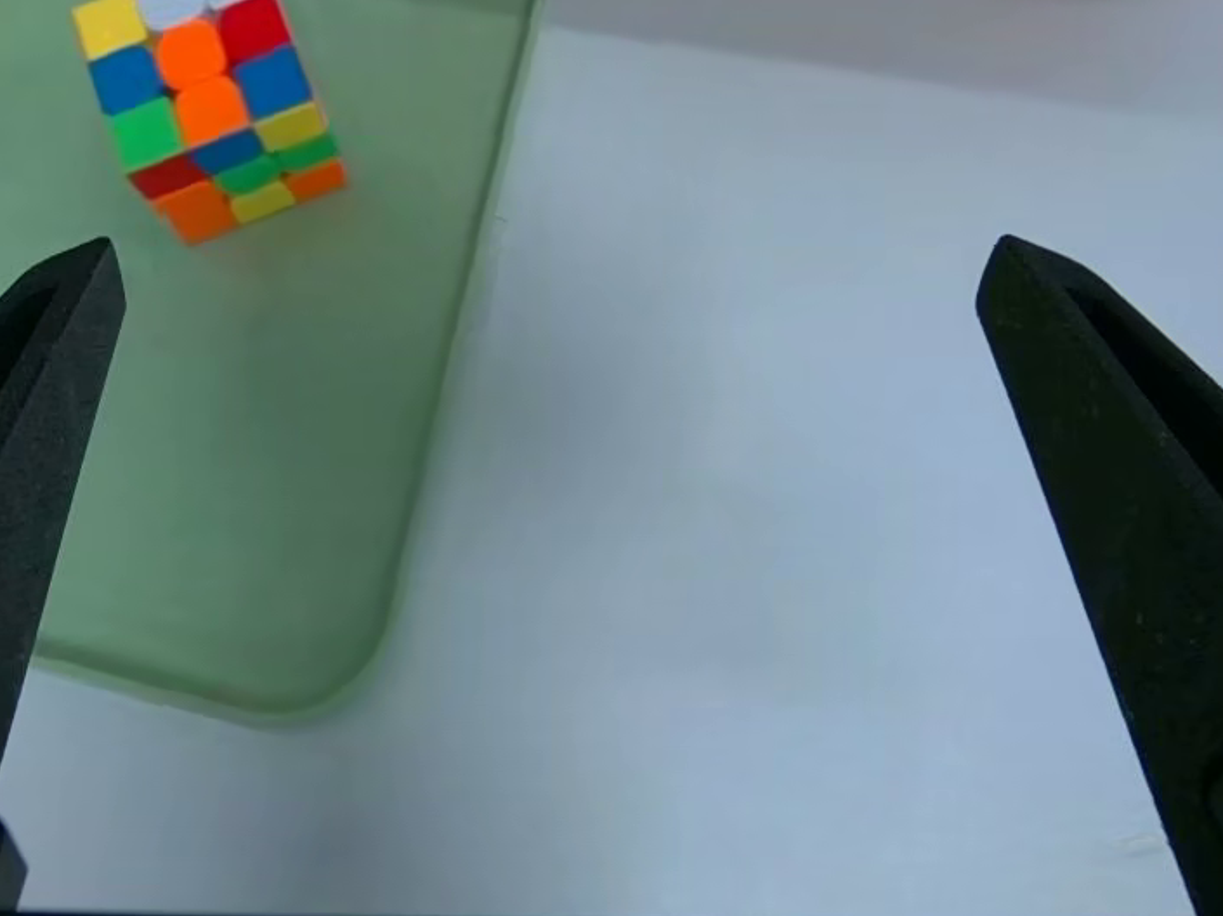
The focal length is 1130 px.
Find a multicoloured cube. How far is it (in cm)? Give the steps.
Position in the image: (221, 130)
Edges: (113, 135), (300, 61)
Span in pixels = sqrt((300 - 113)**2 + (135 - 61)**2) = 201 px
Physical span ~ 5.4 cm
Distance from the camera = focal length * physical span / span in pixels = 1130 * 5.4 / 201 = 30.4 cm
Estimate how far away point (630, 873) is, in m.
0.291
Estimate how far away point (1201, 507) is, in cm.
8.1
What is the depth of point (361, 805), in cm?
30.2
